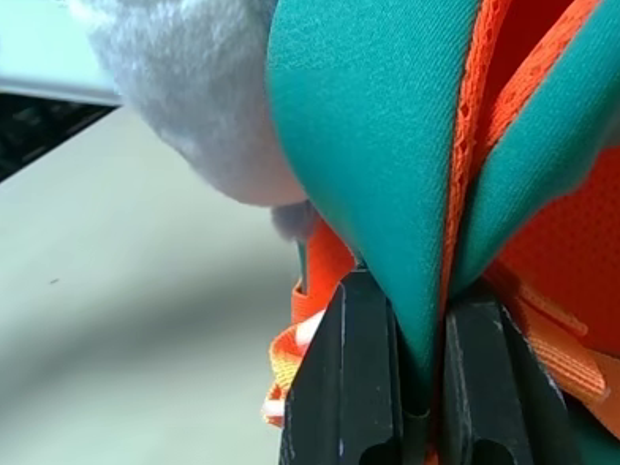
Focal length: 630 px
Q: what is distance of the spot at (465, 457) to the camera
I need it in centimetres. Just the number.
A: 8.1
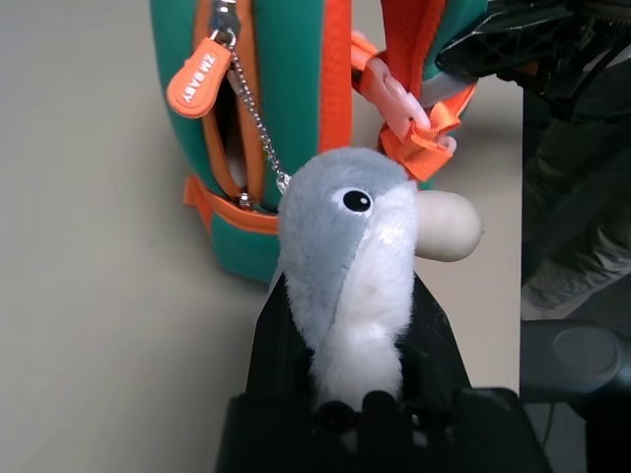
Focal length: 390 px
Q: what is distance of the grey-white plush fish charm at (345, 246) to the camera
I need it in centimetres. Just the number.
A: 8.3
